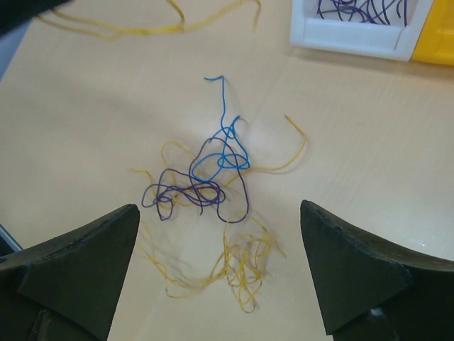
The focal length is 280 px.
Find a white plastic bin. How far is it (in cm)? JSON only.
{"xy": [393, 40], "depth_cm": 25.9}
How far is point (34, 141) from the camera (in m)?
0.472
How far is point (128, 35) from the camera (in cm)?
43.3
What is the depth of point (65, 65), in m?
0.474
